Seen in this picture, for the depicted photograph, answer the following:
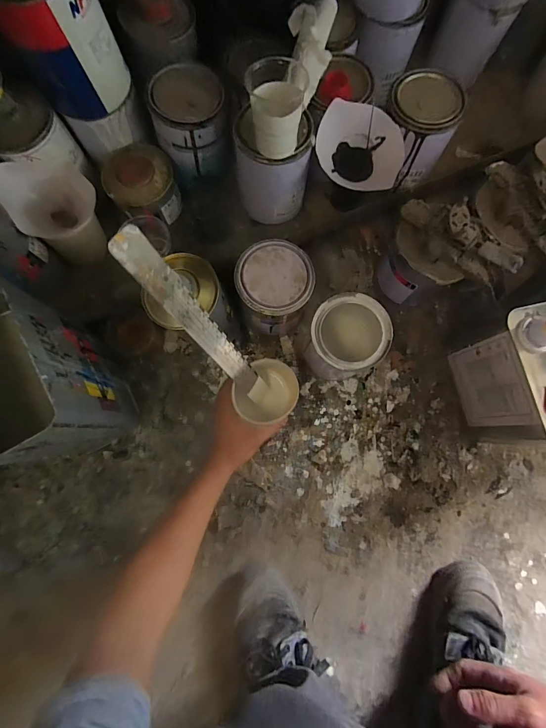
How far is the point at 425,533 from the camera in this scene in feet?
1.791

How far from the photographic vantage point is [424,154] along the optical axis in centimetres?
51.3

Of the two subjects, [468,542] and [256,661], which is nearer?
[256,661]

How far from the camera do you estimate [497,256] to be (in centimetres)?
43.3

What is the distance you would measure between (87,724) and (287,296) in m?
0.428

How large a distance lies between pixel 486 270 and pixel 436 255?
0.084 metres

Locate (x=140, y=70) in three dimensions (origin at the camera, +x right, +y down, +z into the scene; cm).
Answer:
(-17.5, -38.7, 45.7)

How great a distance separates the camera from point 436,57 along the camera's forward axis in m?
0.587

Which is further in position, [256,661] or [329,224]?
[329,224]

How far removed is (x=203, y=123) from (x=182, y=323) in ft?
0.940

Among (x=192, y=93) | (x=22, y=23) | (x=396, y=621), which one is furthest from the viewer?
(x=396, y=621)

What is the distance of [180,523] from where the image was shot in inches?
15.76

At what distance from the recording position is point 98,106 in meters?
0.431

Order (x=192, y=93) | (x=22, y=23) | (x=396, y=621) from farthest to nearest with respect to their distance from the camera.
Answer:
1. (x=396, y=621)
2. (x=192, y=93)
3. (x=22, y=23)

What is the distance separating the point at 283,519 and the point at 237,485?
0.289ft

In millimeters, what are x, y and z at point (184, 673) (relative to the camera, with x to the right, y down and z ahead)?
(-126, 441, 493)

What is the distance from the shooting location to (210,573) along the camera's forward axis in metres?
0.525

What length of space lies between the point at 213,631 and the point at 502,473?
1.673 ft

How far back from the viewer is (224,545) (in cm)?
52.9

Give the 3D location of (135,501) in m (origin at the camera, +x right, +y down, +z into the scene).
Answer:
(-0.213, 0.213, 0.536)

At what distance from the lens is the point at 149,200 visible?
0.492 m

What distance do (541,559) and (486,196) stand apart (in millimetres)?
558

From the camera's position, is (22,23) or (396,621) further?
(396,621)
